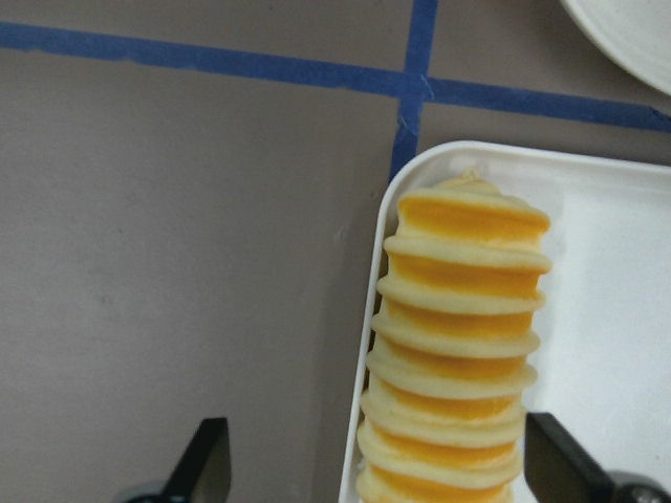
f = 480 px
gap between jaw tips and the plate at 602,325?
12.5 cm
